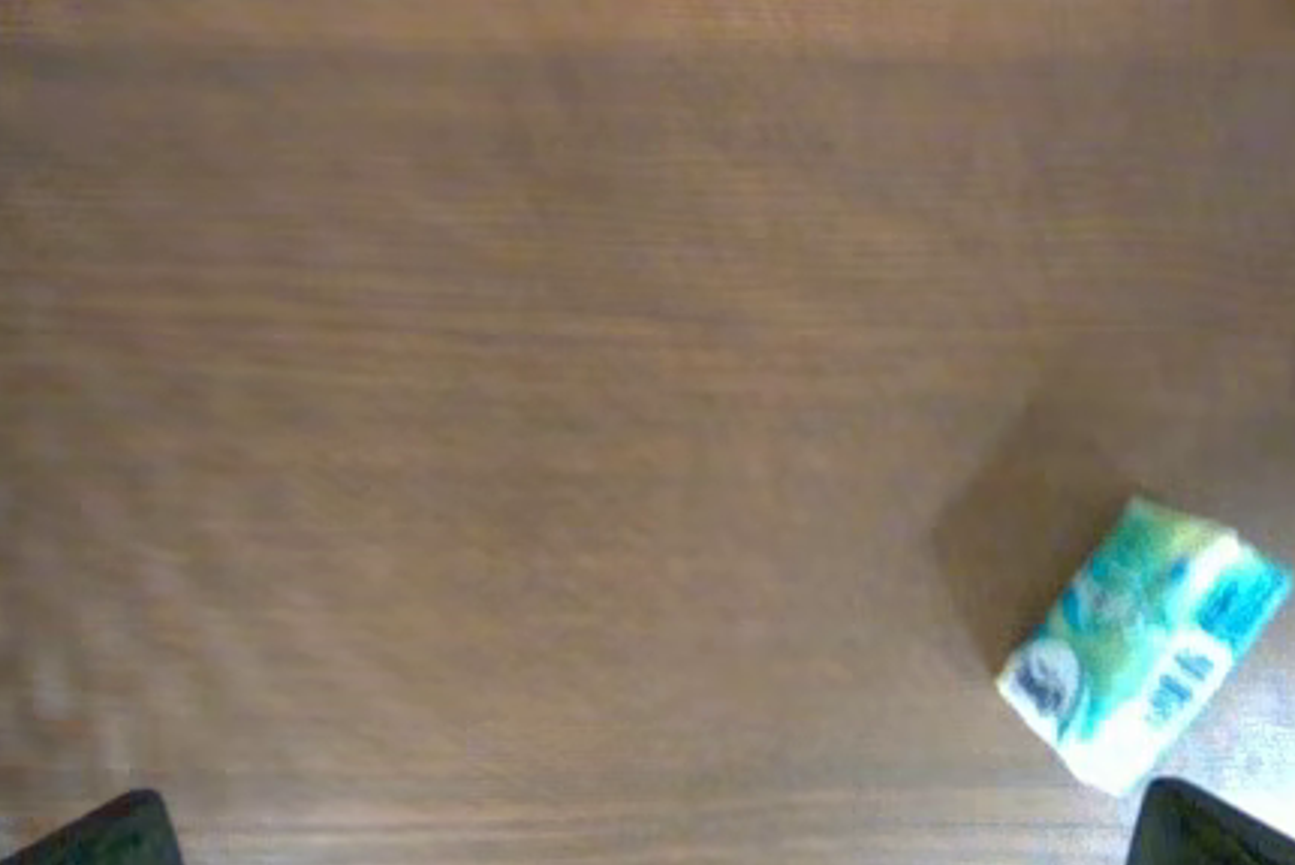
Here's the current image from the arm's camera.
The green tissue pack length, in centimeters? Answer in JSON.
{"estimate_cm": 7.5}

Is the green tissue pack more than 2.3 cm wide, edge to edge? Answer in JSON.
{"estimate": true}

